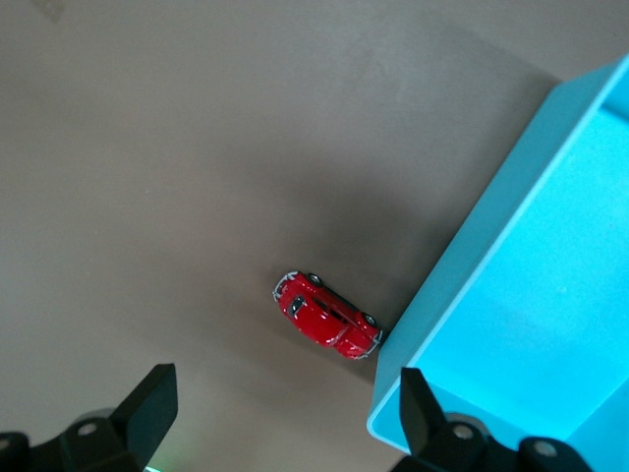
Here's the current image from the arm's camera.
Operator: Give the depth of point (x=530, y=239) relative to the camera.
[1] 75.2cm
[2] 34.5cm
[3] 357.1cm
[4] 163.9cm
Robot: 2
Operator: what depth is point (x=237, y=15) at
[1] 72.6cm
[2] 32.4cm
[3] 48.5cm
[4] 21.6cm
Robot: 2
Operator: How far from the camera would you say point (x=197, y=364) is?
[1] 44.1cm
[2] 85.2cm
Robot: 1
